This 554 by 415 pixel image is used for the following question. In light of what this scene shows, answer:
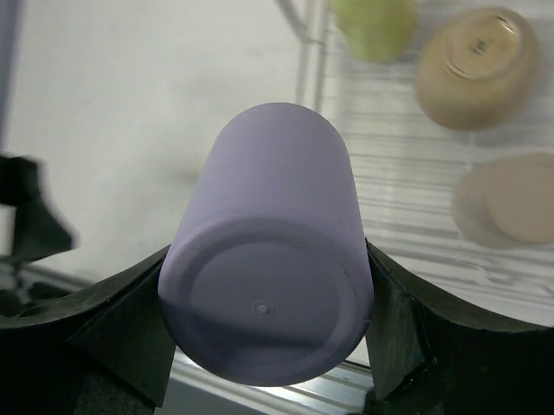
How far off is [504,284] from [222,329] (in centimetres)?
38.1

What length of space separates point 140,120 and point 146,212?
0.153m

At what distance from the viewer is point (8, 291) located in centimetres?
53.9

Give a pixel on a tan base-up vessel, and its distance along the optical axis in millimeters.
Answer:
[476,67], 299 millimeters

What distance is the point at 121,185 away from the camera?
1.952 feet

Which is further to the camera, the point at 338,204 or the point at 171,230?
the point at 171,230

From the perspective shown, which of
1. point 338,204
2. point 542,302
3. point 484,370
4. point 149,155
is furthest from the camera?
point 149,155

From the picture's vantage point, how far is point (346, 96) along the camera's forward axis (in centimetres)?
45.2

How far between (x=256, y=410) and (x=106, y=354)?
0.467 metres

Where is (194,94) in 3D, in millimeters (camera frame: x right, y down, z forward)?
(-127, -173, 546)

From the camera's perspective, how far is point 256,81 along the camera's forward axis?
0.504 m

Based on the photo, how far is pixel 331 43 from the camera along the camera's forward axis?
0.463 metres

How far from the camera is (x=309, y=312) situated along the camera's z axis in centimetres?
9.8

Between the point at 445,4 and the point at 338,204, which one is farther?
the point at 445,4

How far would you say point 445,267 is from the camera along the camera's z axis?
1.305 ft

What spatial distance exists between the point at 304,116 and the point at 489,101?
0.765ft

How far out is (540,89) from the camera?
369 millimetres

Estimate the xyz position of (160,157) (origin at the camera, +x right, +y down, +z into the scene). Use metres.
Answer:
(-0.184, -0.080, 0.565)
